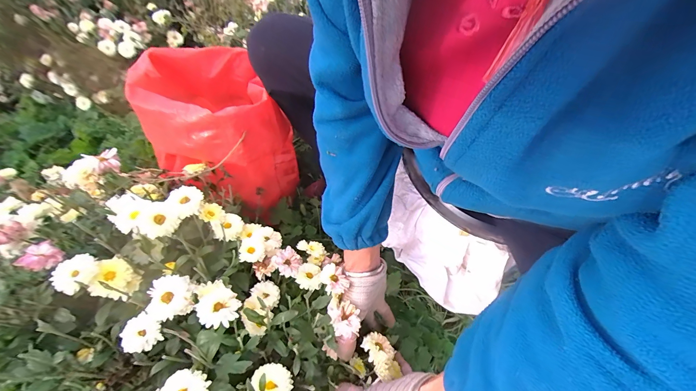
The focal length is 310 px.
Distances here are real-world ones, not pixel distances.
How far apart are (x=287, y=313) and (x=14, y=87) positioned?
134.1 cm

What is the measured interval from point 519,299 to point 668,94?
170 mm

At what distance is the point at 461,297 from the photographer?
0.462 metres

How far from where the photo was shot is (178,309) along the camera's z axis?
312mm

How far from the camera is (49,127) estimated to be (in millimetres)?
1091

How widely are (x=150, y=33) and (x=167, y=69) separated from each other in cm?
61.7

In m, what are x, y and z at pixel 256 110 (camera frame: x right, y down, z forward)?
(-0.151, -0.140, 0.504)

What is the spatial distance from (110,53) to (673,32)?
1296 millimetres

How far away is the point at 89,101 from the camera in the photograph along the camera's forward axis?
3.485ft

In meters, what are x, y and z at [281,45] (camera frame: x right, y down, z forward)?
(-0.110, -0.248, 0.503)

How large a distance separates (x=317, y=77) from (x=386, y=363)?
0.361 meters

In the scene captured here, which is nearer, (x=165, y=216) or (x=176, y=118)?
(x=165, y=216)

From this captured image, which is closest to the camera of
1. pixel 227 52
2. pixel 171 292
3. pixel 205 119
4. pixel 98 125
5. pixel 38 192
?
pixel 171 292

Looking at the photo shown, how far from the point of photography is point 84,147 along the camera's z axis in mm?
1002

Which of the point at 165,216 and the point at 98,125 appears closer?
the point at 165,216

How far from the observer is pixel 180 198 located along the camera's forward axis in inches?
14.71

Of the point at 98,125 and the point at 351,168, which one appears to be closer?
the point at 351,168

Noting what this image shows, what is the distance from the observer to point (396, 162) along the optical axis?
1.197ft

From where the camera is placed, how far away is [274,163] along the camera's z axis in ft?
2.234

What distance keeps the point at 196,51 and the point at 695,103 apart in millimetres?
744

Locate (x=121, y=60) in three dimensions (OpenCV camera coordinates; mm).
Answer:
(-753, -449, 1016)

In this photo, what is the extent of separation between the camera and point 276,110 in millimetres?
560

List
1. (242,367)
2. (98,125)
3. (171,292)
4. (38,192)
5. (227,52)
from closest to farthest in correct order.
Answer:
(171,292) < (242,367) < (38,192) < (227,52) < (98,125)
